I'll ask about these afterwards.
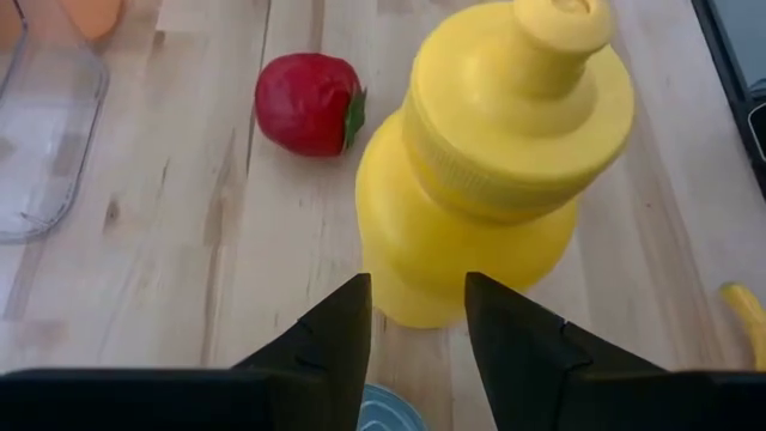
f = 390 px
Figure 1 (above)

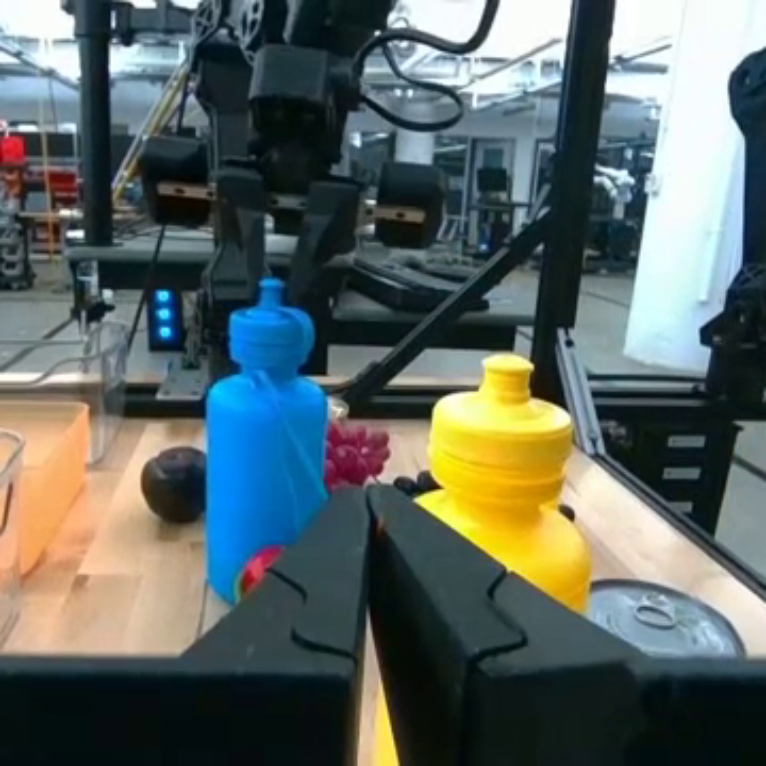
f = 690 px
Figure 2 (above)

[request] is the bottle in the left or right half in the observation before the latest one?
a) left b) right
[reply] b
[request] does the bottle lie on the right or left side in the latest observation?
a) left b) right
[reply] a
